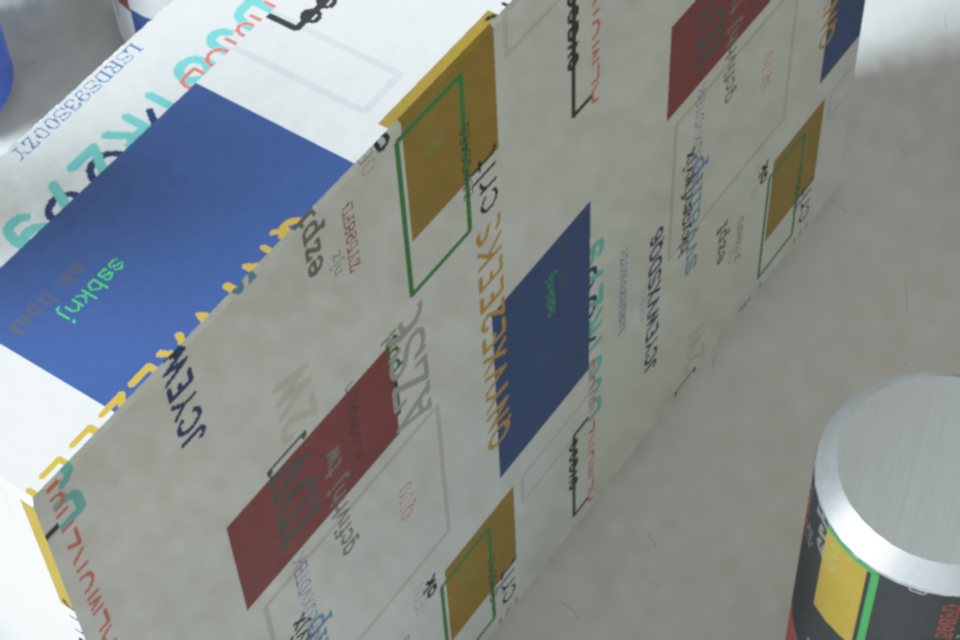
[request] What's the distance from my viewpoint to pixel (515,296)? (Unit: cm) Just the number.
[reply] 44.4
[request] Depth of pixel (329,168) from the viewer? (Unit: cm) Just the number.
[reply] 35.5
[request] What's the spatial distance between pixel (612,366) and pixel (515,296)? (Unit: cm) Just the number.
[reply] 8.3
[request] Please estimate how far pixel (38,430) lies from pixel (301,526). (Unit: cm) Just the number.
[reply] 9.0
